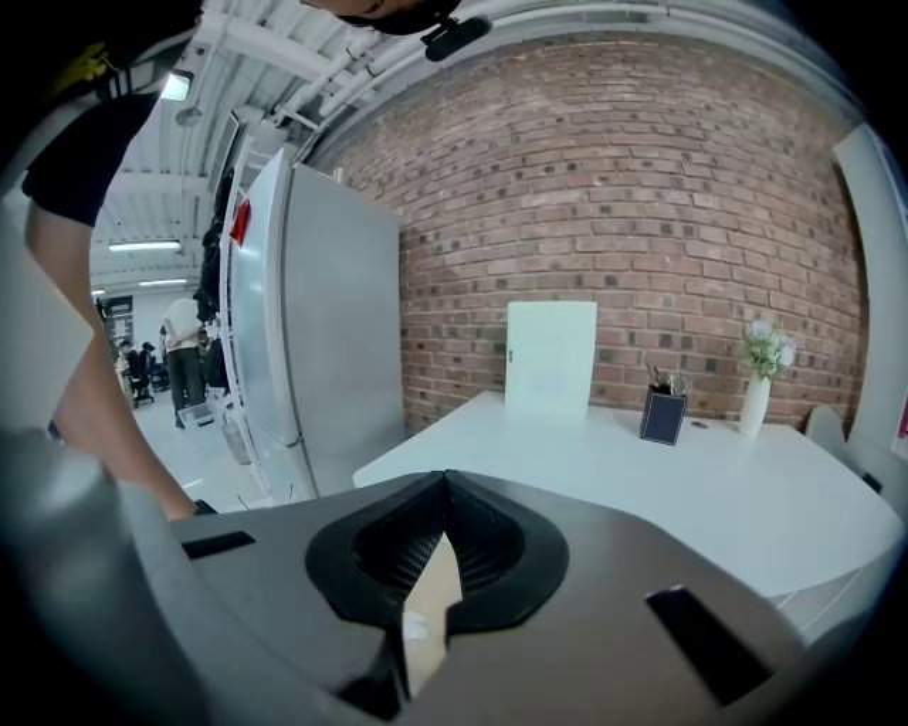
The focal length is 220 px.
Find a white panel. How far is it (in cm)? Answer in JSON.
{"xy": [554, 358], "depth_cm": 57.3}
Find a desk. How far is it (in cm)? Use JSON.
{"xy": [639, 481], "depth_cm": 29.6}
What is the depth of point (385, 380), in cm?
86.7
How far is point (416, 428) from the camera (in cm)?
105.1
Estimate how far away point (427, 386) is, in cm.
97.0
